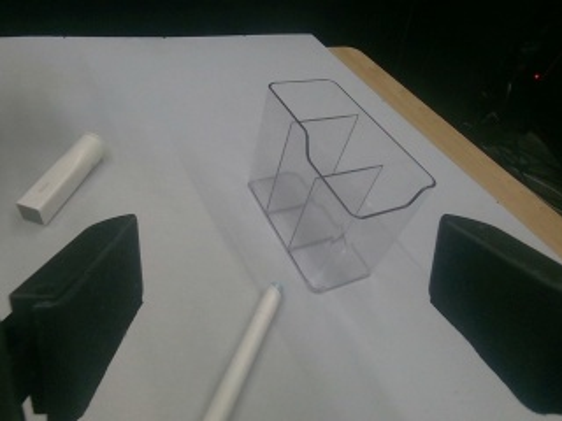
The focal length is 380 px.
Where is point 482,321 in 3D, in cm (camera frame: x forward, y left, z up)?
(8.2, -4.1, -2.3)

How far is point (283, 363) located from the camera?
0.25 meters

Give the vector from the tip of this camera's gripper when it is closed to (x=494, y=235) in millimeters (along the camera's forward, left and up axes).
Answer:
(-27, -47, 1)

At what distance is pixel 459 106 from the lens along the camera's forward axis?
1.59 metres

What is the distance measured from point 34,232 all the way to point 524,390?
29.6 centimetres

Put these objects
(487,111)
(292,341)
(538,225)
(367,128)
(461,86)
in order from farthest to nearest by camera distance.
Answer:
(487,111), (461,86), (538,225), (367,128), (292,341)

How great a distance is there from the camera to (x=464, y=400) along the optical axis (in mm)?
258

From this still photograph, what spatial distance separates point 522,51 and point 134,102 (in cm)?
174.1

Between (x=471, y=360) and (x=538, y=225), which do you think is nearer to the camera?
(x=471, y=360)

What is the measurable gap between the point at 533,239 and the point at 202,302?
329 millimetres

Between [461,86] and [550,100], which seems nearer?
[461,86]

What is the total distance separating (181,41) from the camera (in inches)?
20.47

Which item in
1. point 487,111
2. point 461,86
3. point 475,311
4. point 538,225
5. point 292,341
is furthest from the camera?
point 487,111

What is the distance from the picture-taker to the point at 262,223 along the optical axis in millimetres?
326

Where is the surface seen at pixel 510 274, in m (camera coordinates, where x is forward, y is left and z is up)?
(0.076, -0.043, -0.012)

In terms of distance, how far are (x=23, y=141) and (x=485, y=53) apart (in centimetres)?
158.4

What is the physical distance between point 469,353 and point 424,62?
149.0cm

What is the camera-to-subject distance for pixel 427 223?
1.227 ft

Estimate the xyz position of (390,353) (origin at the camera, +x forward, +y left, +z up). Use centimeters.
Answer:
(27.0, -7.5, -9.9)

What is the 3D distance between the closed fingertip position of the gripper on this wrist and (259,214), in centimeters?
22.0

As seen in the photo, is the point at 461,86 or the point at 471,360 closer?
the point at 471,360

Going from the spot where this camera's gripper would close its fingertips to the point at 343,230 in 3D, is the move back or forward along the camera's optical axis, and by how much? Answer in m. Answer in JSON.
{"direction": "forward", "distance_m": 0.126}

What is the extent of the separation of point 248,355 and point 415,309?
5.52 inches

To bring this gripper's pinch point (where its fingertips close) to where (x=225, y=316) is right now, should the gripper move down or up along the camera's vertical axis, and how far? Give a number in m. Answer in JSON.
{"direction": "down", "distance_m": 0.066}

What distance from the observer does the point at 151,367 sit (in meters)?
0.22

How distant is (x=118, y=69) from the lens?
0.44 metres

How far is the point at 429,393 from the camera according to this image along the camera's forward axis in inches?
10.08
